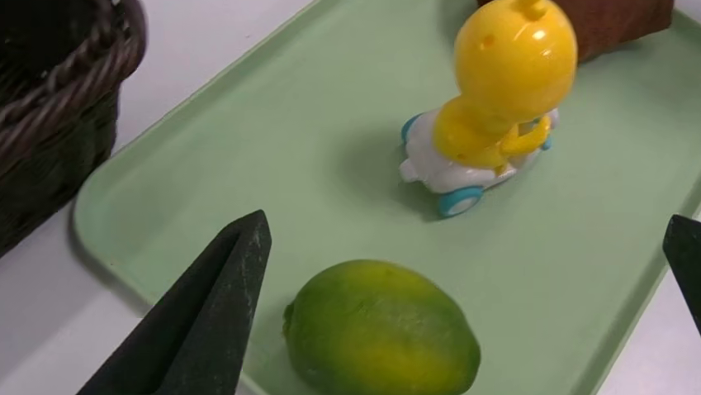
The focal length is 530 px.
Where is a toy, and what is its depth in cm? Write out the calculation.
Position in the image: (477, 139)
Edge pixels: (439, 199), (554, 4)
Apparent size = sqrt((554 - 439)^2 + (199 - 4)^2) = 226 px
True size ≈ 10.8 cm
Distance from the camera = focal length * true size / apparent size = 530 * 10.8 / 226 = 25.3 cm
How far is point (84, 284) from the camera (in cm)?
25.8
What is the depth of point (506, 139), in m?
0.268
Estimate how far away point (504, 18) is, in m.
0.211
